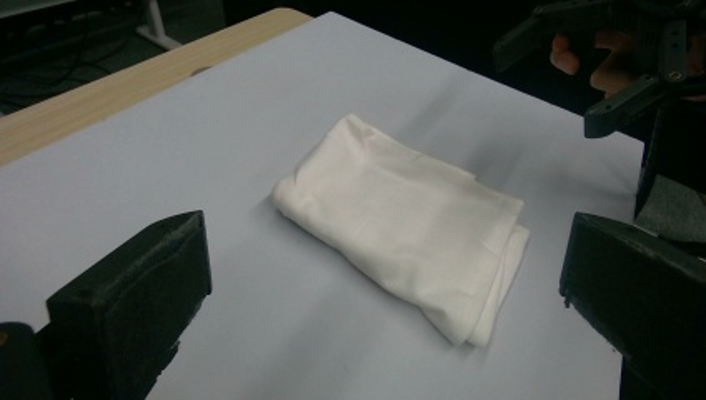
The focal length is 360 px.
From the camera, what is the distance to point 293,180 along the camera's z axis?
300 mm

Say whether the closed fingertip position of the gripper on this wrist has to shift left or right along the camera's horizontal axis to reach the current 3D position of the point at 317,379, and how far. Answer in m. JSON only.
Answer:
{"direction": "left", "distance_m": 0.033}

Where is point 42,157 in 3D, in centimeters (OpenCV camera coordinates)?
(-28.1, -3.9, 32.5)

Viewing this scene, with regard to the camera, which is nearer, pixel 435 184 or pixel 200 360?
pixel 200 360

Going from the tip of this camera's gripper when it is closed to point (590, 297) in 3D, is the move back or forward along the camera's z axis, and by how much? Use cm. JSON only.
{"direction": "back", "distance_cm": 4.0}

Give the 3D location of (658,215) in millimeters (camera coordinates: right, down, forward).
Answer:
(1143, 58, 1342)

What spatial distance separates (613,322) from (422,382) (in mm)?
201

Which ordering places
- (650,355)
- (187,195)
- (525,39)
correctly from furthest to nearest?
(187,195) > (525,39) > (650,355)

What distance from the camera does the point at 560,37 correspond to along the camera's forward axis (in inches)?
10.78

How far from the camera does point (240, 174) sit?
34.4cm

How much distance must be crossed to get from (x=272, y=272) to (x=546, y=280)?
23.4 cm

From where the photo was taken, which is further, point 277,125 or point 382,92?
point 382,92

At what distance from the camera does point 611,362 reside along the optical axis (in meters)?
0.27

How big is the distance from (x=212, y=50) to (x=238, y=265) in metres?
0.37

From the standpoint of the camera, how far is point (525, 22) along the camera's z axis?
0.28 metres

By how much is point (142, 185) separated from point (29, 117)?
0.19 m

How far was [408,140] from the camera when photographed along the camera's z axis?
0.41 m

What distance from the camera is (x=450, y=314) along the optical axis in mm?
253

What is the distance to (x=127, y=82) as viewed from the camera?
1.462 ft

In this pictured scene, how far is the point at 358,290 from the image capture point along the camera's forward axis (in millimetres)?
282

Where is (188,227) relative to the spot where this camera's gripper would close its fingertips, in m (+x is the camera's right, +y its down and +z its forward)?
(-0.045, -0.002, -0.035)

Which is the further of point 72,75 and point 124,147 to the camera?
point 72,75

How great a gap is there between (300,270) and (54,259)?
181mm

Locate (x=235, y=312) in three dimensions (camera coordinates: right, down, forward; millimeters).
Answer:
(-84, 80, 258)

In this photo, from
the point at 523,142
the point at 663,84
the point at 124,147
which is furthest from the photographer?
the point at 523,142

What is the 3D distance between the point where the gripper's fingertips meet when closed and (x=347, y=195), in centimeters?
19.4

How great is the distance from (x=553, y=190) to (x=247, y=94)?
1.188 feet
